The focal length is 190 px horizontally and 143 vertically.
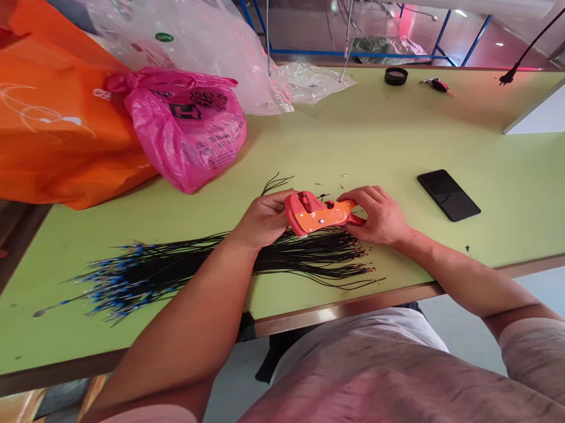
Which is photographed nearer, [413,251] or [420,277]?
[413,251]

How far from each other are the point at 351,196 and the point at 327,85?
22.28 inches

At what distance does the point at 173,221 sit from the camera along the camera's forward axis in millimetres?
640

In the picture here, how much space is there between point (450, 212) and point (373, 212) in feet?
0.709

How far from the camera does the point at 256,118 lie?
1.865 feet

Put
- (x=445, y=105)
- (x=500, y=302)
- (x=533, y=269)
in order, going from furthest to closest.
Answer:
(x=445, y=105), (x=533, y=269), (x=500, y=302)

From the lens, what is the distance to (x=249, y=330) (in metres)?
0.328

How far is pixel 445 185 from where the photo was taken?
31.7 cm

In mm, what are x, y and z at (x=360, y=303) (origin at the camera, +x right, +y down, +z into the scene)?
(117, 202, 291)

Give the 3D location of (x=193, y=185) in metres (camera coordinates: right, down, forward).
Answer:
(-0.151, -0.065, 0.465)

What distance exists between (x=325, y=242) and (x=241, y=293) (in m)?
0.149

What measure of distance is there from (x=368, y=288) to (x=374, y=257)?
0.218 ft

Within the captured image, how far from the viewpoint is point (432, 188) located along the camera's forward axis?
0.326m

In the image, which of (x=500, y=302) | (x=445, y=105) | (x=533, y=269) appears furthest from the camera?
(x=445, y=105)

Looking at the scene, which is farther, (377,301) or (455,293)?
(377,301)

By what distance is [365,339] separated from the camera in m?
0.280

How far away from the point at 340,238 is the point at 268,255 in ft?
0.436

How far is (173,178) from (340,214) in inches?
12.57

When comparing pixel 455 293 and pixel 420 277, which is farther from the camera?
pixel 420 277

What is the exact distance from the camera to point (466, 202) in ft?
0.946

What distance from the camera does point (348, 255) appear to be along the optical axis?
0.324 metres

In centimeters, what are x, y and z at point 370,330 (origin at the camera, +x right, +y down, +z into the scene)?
(14.7, 29.2, 31.7)

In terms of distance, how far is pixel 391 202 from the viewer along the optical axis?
0.851 ft
